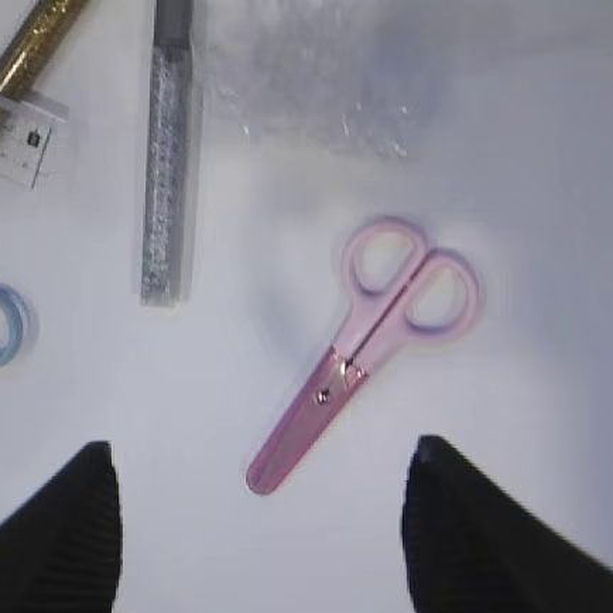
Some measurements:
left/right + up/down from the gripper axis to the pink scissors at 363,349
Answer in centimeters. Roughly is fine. 4 cm to the right, then 5 cm down
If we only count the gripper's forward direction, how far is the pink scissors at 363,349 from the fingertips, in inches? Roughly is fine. ~5 in
